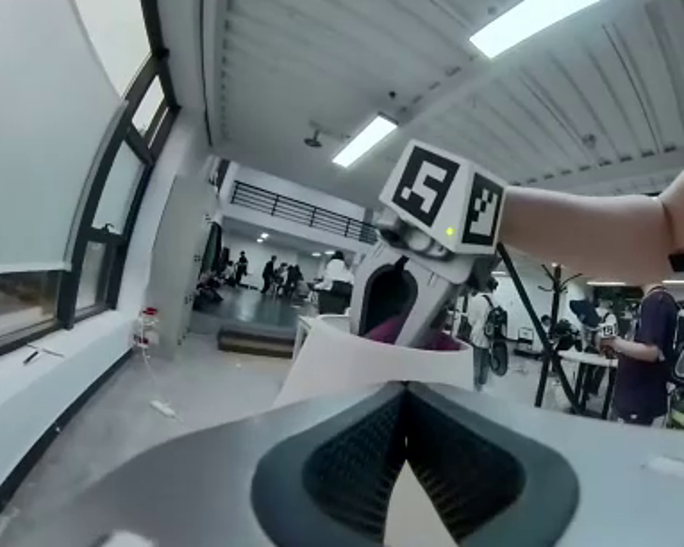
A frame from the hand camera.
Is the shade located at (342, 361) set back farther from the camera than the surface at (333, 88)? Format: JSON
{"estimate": false}

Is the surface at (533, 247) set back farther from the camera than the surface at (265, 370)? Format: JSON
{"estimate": false}

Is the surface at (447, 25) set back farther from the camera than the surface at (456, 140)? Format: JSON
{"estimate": false}

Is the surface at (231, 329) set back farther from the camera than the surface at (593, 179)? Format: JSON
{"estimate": true}

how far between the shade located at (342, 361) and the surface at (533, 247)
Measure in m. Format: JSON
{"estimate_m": 0.21}

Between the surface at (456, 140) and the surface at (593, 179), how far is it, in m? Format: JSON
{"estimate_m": 1.65}

